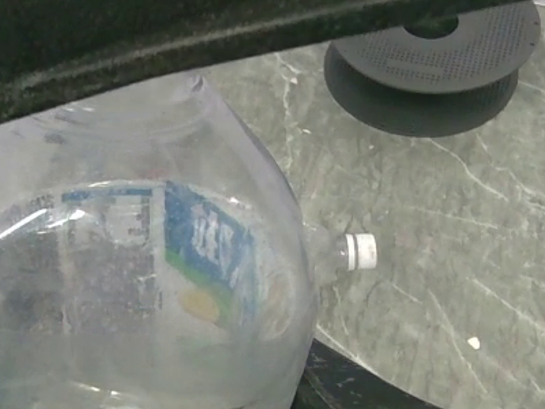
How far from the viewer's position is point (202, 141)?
81mm

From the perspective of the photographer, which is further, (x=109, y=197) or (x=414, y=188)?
(x=414, y=188)

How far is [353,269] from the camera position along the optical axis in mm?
522

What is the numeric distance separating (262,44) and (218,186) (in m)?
0.02

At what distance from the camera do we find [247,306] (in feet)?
0.26

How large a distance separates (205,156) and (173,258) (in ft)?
0.05

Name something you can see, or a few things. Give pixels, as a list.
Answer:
- clear blue-labelled bottle (115, 308)

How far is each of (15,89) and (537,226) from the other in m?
0.59

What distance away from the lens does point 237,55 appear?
6.2cm

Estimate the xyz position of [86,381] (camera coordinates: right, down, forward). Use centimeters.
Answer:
(-2.5, 2.4, 7.5)

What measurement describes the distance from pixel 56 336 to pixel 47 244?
1.2 cm

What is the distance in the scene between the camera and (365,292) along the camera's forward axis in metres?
0.55

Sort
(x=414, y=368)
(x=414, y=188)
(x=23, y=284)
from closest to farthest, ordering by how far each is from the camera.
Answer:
1. (x=23, y=284)
2. (x=414, y=368)
3. (x=414, y=188)

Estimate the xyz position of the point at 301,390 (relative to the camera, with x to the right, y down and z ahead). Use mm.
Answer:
(4, 28, 90)

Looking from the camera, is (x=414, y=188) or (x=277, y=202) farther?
(x=414, y=188)

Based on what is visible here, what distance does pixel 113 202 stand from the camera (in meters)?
0.07

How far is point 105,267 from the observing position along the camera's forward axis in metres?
0.07

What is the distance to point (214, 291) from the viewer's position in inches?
3.01
